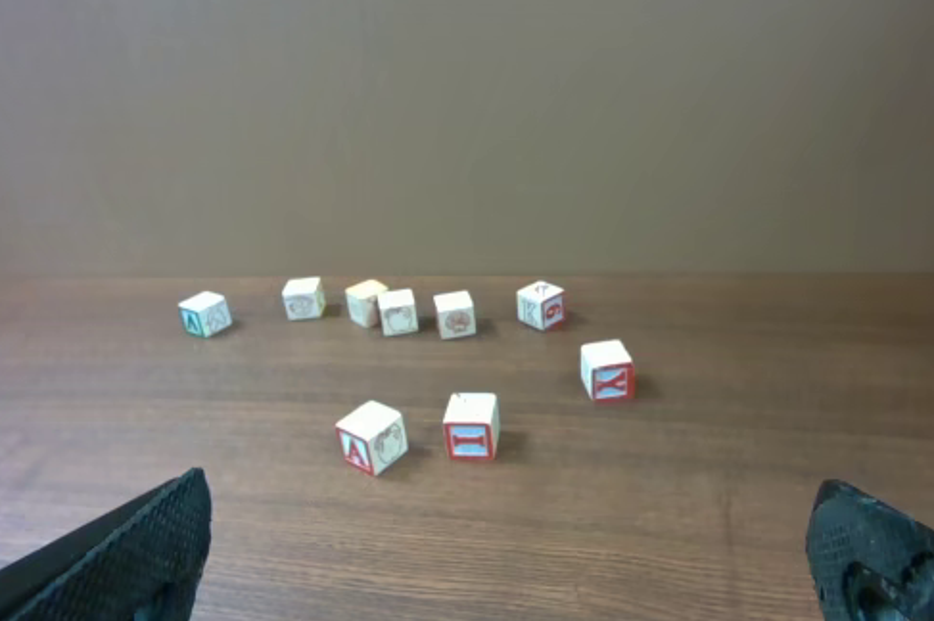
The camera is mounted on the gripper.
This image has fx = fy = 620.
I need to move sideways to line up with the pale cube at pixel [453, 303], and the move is 2.0 inches to the left.
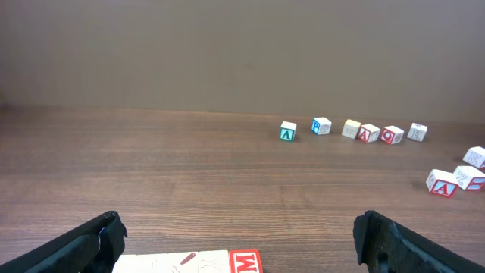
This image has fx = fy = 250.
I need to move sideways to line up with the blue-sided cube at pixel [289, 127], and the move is 3.7 inches to the right.
